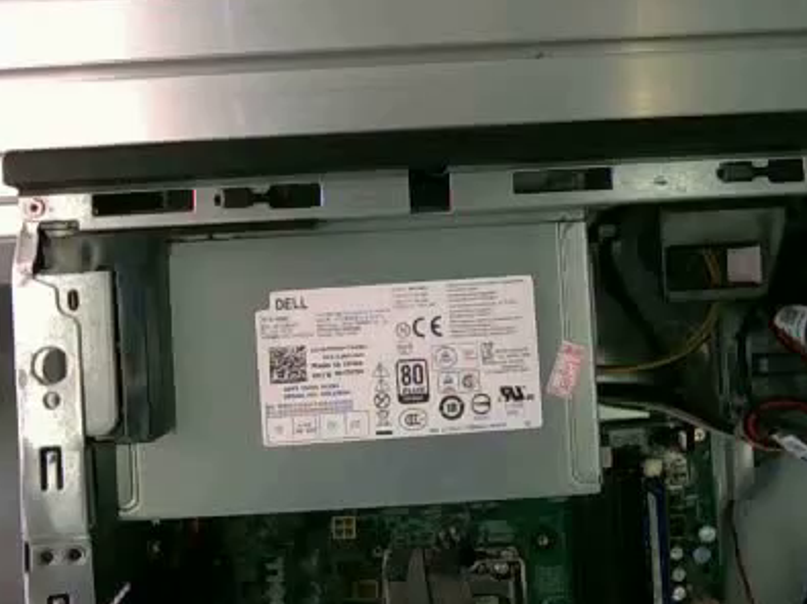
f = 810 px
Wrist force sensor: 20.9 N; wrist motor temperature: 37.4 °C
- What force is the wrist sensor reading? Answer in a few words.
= 20.9 N
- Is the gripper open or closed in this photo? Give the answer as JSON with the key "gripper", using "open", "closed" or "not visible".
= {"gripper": "not visible"}
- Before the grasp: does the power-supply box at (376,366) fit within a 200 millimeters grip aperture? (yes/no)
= yes
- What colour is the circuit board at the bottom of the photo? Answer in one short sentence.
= The circuit board is green.
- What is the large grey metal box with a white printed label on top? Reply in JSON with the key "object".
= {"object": "computer power supply"}
